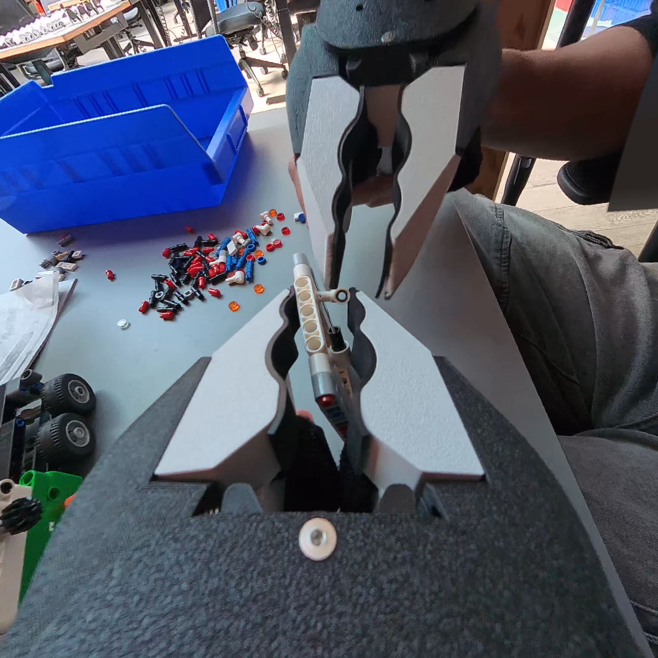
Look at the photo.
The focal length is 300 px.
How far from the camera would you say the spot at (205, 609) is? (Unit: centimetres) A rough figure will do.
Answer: That's 4 cm.
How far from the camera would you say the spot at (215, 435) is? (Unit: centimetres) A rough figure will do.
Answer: That's 7 cm.
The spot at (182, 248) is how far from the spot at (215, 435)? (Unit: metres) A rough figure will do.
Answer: roughly 0.28 m
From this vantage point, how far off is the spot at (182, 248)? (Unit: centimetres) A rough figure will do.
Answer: I'd say 30 cm.
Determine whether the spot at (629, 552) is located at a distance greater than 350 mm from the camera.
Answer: no
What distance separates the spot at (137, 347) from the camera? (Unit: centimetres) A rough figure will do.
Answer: 24 cm.
